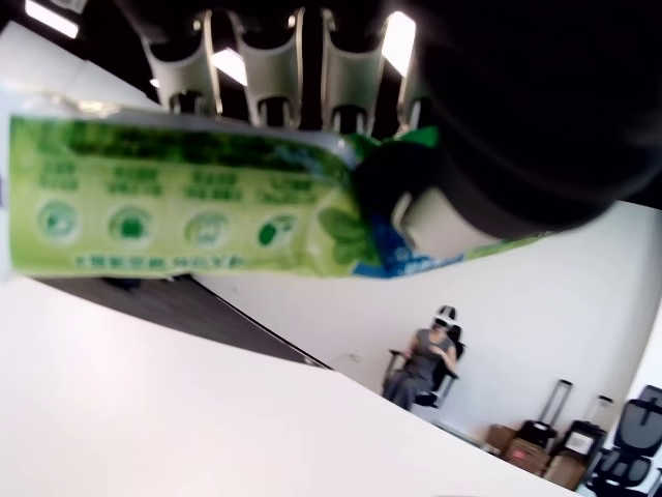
Pixel (137, 322) sits 0.594 m from the camera.
